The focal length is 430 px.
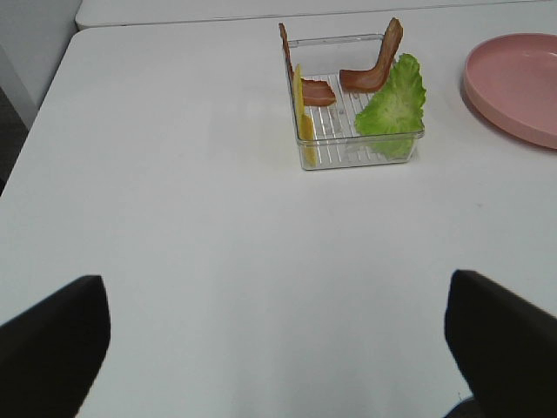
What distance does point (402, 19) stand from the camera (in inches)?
26.58

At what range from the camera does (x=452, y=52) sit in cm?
61.4

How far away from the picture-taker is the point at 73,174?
485 mm

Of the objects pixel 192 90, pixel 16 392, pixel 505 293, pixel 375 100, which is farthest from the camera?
pixel 192 90

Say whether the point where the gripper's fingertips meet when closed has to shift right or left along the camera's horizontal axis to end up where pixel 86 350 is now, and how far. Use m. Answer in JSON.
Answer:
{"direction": "left", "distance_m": 0.047}

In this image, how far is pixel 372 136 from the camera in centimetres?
44.4

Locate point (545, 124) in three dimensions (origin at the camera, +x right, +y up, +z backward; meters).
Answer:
(0.313, 0.075, -0.505)

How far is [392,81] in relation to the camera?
50.5 cm

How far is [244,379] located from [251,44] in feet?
1.56

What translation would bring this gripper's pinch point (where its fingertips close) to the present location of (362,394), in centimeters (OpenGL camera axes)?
(6.5, -12.3, -20.7)

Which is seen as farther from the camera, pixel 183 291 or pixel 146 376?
pixel 183 291

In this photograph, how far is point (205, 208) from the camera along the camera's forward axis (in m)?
0.45

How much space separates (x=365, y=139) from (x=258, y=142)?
130mm

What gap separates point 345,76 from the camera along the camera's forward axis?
0.57 m

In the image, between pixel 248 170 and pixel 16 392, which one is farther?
pixel 248 170

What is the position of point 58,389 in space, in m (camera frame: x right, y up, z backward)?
(-0.048, -0.044, -0.095)

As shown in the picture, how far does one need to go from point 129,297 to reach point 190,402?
109 mm

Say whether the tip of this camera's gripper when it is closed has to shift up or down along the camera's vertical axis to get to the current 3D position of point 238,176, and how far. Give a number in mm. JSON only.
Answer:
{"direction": "up", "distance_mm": 47}

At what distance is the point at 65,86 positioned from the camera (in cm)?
59.1

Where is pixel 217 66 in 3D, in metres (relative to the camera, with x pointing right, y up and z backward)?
(-0.085, 0.175, -0.612)

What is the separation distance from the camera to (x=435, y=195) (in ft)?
1.48

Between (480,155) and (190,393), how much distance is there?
385 millimetres

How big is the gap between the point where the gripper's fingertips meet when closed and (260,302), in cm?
26.7

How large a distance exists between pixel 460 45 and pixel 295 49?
250 millimetres

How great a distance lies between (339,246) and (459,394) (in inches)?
6.04

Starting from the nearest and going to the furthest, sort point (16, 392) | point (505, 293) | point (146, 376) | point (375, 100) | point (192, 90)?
point (16, 392) < point (505, 293) < point (146, 376) < point (375, 100) < point (192, 90)

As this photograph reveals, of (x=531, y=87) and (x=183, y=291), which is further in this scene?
(x=531, y=87)
